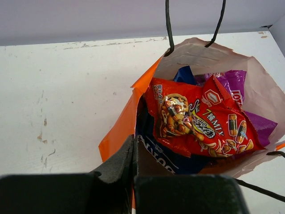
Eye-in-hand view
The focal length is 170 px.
Input: distance camera the spot at pixel x=44, y=79
A rough figure will do.
Output: 0.39 m
Input: the red-yellow packet at x=200, y=120 further than 0.1 m from cam
Output: yes
Input: The dark packet at x=162, y=158 or the purple bag at x=233, y=84: which one is farther away from the camera?
Output: the purple bag
Input: Is the blue bag at x=183, y=75 in excess of 0.098 m from the lens?
Output: yes
Input: Work out how far the spot at pixel x=276, y=184 is from the camera's viewpoint. A rough figure will do.
Output: 0.44 m
Input: Is the distance from the camera to the spot at pixel x=89, y=194 smaller than the distance from the camera to the spot at pixel x=1, y=120?
Output: yes
Input: what is distance of the spot at pixel x=203, y=131 to the camera
A rough figure will do.
Output: 0.18 m
Input: Quick check: how far is the blue bag at x=183, y=75 from the purple bag at x=233, y=84? A rough figure will do.
Output: 0.08 m
